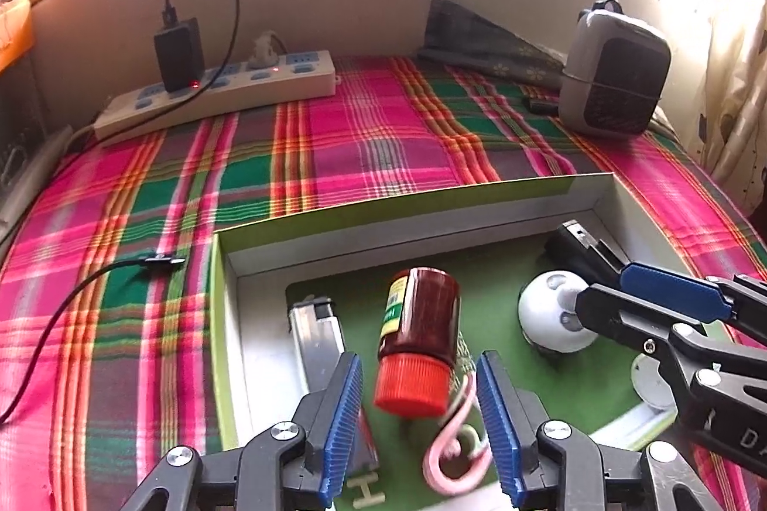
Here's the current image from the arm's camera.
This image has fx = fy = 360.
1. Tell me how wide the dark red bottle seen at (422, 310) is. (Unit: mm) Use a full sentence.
To grasp the dark red bottle seen at (422, 310), the gripper must open about 29 millimeters.
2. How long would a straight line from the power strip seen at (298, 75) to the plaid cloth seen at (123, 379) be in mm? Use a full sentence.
The 3D distance between the power strip seen at (298, 75) and the plaid cloth seen at (123, 379) comes to 280 millimeters.
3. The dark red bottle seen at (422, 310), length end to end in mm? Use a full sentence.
The object referred to as the dark red bottle seen at (422, 310) is roughly 60 millimeters long.
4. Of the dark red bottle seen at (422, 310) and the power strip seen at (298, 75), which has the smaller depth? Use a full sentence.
Comparing the dark red bottle seen at (422, 310) and the power strip seen at (298, 75), the smaller distance from the camera belongs to the dark red bottle.
